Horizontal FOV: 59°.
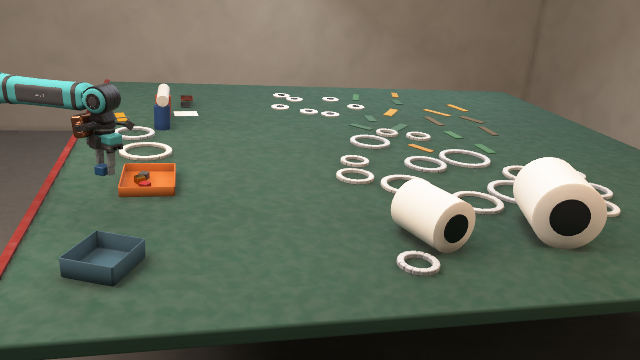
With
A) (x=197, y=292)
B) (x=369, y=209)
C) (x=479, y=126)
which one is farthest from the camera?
(x=479, y=126)

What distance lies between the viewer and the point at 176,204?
6.680ft

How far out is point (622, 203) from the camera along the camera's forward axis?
2.38 metres

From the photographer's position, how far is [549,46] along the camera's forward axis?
18.798 feet

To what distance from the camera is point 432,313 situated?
1.50 meters

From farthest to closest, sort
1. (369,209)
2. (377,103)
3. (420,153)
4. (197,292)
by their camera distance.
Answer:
1. (377,103)
2. (420,153)
3. (369,209)
4. (197,292)

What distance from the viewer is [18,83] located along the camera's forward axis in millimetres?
1715

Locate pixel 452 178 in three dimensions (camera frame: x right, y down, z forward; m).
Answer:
(0.588, -0.007, 2.515)

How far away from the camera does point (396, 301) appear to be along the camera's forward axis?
1.54 metres

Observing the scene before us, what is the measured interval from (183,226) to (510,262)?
106.7cm

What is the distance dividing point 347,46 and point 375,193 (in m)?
3.52

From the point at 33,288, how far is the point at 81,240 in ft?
0.91

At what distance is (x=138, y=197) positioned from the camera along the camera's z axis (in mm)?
2069

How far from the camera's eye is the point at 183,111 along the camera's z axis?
10.651 ft

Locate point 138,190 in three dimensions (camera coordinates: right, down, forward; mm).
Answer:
(-660, 38, 2062)

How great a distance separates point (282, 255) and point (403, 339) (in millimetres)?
1139

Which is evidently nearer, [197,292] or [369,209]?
[197,292]

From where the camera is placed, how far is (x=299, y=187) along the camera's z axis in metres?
2.28

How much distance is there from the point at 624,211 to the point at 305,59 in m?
3.70

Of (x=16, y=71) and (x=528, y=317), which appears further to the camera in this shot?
(x=16, y=71)

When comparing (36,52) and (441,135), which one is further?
(36,52)

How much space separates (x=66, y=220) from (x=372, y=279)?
101.6cm

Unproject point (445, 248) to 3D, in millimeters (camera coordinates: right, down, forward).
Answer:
(402, 219, 1813)
